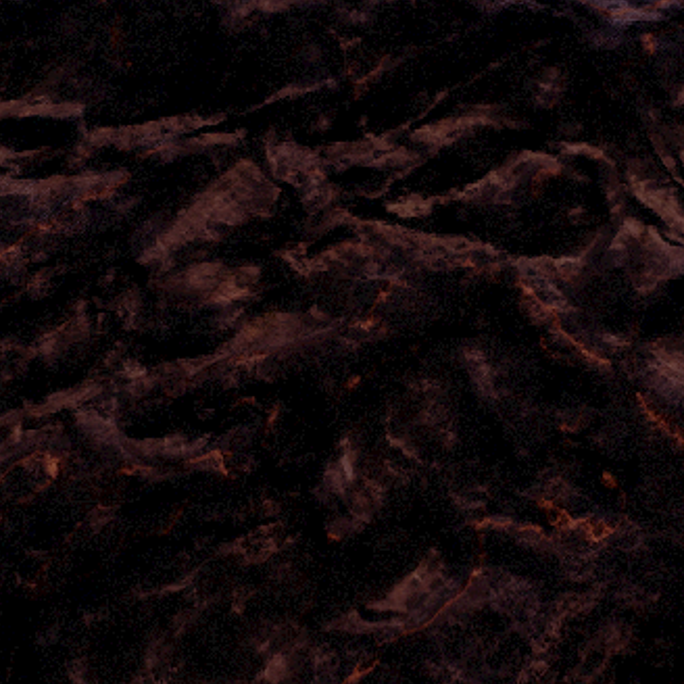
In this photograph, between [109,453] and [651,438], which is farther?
[109,453]

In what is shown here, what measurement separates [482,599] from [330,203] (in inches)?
47.2

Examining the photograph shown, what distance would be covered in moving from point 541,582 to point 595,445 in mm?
343

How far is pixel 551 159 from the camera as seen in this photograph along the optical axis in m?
2.03

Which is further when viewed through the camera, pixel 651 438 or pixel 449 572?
pixel 651 438

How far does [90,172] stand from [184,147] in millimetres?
296

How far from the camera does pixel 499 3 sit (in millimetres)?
2408

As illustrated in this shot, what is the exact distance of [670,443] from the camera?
1.47 m

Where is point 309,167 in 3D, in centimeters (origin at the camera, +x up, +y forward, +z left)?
(56, 211, 10)

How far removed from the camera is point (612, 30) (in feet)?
7.84

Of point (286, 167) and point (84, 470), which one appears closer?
point (84, 470)

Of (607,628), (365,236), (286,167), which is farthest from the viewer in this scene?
(286,167)

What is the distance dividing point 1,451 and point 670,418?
1544 millimetres

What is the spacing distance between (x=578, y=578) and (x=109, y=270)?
145cm

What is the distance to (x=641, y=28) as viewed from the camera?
7.98 feet

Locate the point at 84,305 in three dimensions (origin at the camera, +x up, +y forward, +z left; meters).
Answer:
(0.11, 1.90, 0.68)

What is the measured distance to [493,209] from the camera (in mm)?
1934

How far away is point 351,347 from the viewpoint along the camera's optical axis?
1.71m

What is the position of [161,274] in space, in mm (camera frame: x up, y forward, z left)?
(198, 1935, 492)

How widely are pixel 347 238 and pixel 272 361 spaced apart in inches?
17.8

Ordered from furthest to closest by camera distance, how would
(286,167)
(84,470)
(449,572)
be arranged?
(286,167), (84,470), (449,572)

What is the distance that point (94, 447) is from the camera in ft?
5.35

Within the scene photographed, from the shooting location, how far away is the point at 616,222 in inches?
73.7
